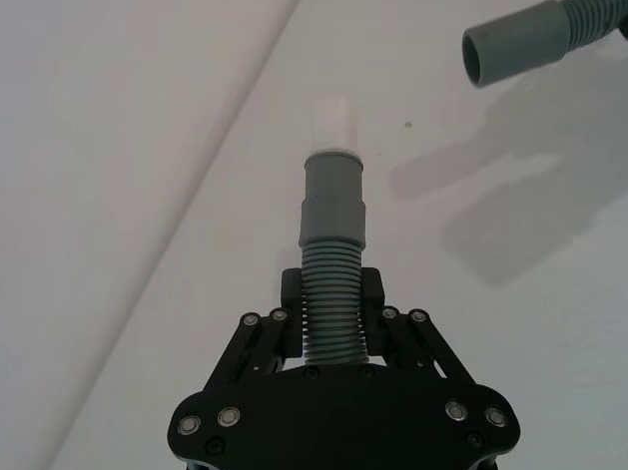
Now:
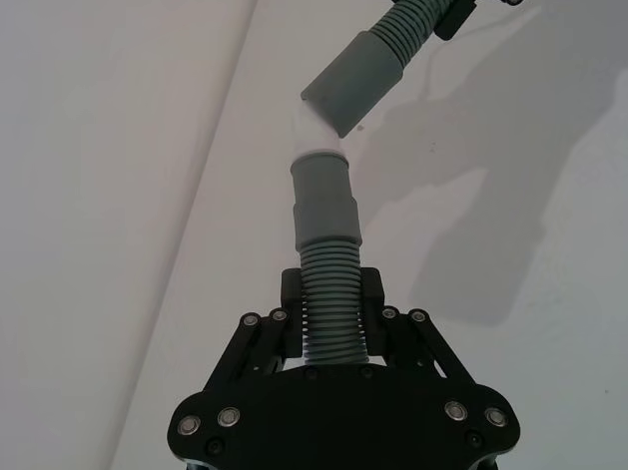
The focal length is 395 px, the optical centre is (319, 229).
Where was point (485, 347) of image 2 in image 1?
[507, 381]
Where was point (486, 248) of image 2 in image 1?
[526, 278]
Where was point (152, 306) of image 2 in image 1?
[147, 258]
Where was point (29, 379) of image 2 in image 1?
[4, 309]
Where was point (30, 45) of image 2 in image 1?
out of view
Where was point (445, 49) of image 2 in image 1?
hidden
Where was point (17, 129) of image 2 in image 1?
[42, 35]
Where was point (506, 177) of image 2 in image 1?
[561, 207]
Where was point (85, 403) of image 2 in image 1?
[57, 345]
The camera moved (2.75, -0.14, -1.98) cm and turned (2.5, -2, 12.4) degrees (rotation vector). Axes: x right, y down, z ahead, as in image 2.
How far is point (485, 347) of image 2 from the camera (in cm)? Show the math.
In image 1: (507, 381)
Lens distortion: small
With the camera's turn undone = (507, 381) rotated by (-2.5, 2, -12.4) degrees = (559, 357)
Parallax in x = 559 - 485 = 74 px
Pixels from centre = 559 - 319 = 240 px
Depth = (focal length · move right - pixels from centre · move ahead) / parallax = (395 · 2.75 - 240 · (-1.98)) / 74 = (1086.25 - (-475.2)) / 74 = 1561.45 / 74 = 21.1 cm
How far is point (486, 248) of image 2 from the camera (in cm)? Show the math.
In image 1: (526, 278)
Lens distortion: small
With the camera's turn undone = (526, 278) rotated by (-2.5, 2, -12.4) degrees = (552, 248)
Parallax in x = 552 - 486 = 66 px
Pixels from centre = 552 - 319 = 233 px
Depth = (focal length · move right - pixels from centre · move ahead) / parallax = (395 · 2.75 - 233 · (-1.98)) / 66 = (1086.25 - (-461.34)) / 66 = 1547.59 / 66 = 23.4 cm
